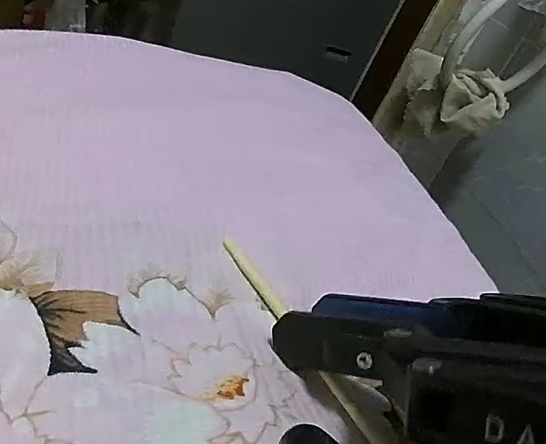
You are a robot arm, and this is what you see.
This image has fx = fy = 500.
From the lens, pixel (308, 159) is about 0.30 m away.
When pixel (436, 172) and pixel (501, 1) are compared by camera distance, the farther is pixel (436, 172).
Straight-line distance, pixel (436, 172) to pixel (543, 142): 0.24 m.
